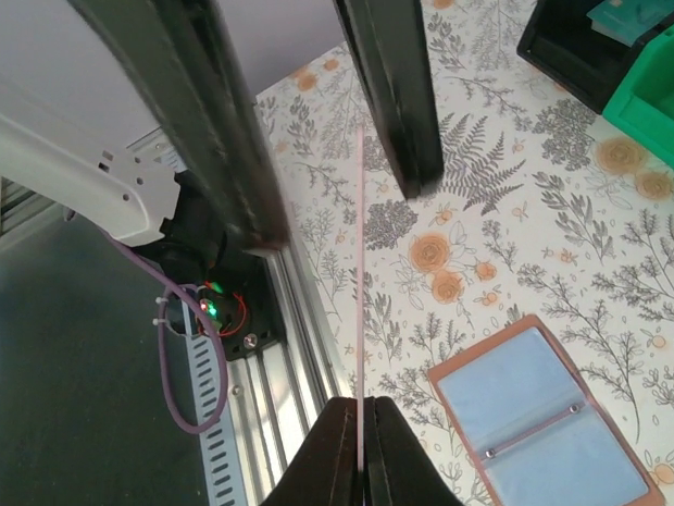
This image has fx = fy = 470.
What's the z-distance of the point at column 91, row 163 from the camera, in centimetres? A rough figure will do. about 35 centimetres
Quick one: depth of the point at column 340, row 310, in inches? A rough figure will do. about 19 inches
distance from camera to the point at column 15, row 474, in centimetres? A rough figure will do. about 55 centimetres
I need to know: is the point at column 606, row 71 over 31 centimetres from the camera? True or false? true
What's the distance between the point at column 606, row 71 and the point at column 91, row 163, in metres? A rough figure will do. about 0.48 metres
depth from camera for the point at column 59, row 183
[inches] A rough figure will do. about 13 inches
